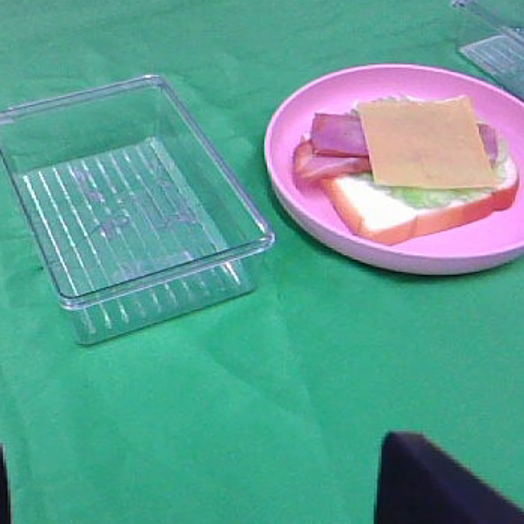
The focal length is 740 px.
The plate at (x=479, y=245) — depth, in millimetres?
495 mm
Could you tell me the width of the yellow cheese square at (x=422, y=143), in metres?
0.079 m
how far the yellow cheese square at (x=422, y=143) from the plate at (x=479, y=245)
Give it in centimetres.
8.3 cm
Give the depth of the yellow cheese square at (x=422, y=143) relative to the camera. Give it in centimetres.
52.0 cm
